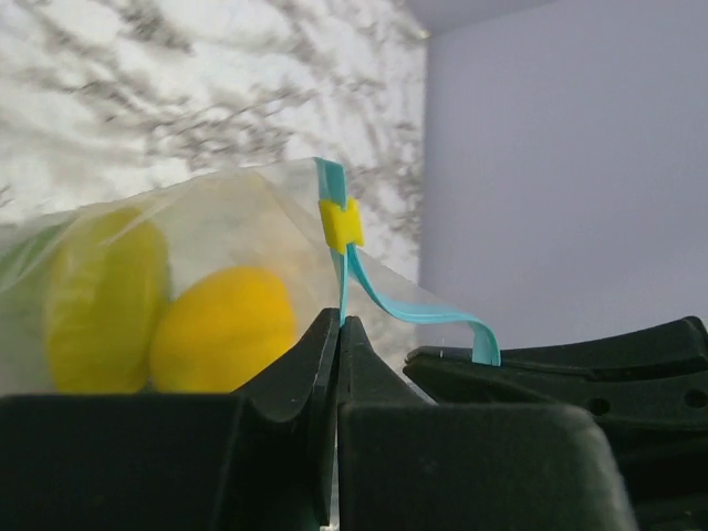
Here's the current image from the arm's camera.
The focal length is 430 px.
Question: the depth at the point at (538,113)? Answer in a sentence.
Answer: That's 80.5 centimetres.

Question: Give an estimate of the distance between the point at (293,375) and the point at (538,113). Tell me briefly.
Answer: Just about 85.8 centimetres.

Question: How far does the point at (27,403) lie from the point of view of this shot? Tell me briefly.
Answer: 3.4 centimetres from the camera.

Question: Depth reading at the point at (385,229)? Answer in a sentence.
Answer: The depth is 72.8 centimetres.

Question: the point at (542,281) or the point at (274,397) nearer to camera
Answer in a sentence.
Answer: The point at (274,397) is the nearer one.

